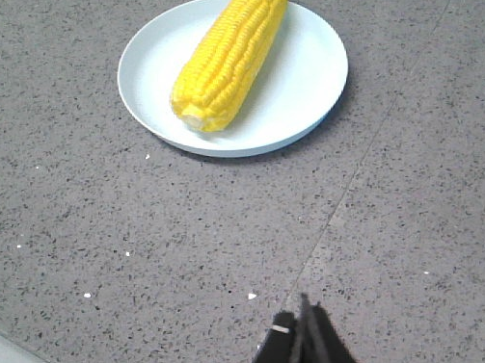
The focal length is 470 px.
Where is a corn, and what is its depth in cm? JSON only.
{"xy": [212, 86], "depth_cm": 33.7}
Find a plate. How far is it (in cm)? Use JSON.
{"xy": [298, 86], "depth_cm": 39.8}
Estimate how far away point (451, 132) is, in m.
0.373
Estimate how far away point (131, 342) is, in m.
0.285
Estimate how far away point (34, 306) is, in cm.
29.7
